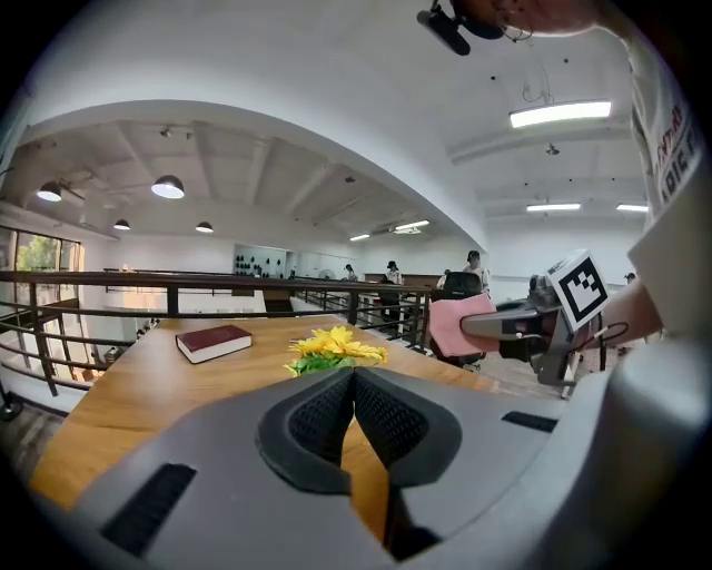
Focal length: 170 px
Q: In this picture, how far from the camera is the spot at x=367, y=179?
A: ~11.5 ft
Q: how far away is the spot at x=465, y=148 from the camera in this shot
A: ~6.8 ft
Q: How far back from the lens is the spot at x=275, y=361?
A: ~1.5 ft
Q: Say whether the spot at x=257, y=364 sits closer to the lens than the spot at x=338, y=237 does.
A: yes
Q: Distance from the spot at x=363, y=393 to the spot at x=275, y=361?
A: ~1.5 ft
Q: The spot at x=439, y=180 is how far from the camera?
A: ~6.9 ft
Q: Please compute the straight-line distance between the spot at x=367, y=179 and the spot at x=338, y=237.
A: ~9.5 ft
